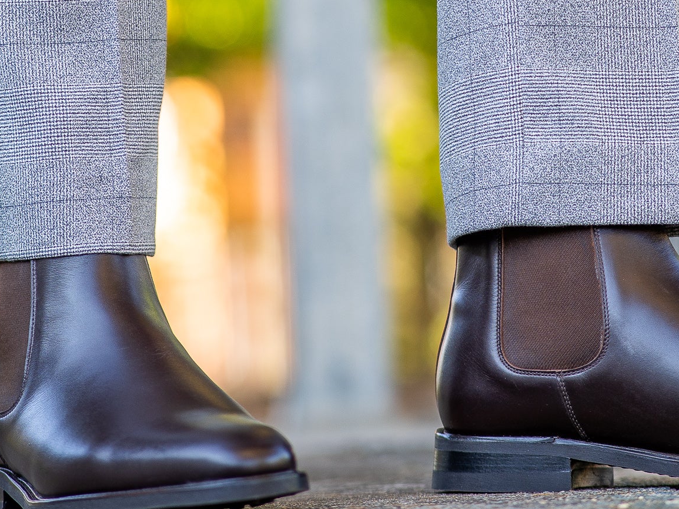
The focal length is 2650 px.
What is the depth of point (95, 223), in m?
1.346
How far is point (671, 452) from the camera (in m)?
1.330
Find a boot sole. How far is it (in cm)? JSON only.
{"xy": [598, 462], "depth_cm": 133.6}
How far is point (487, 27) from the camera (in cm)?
136.2
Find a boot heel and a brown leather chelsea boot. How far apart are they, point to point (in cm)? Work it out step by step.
Boot heel: pixel (508, 471), depth ≈ 135.6 cm
Brown leather chelsea boot: pixel (654, 378), depth ≈ 132.4 cm
Difference across the image ≈ 8.9 cm
Depth difference = 135.6 - 132.4 = 3.2 cm
Distance = sqrt(difference across the image^2 + depth difference^2) = sqrt(8.9^2 + 3.2^2) = 9.5 cm
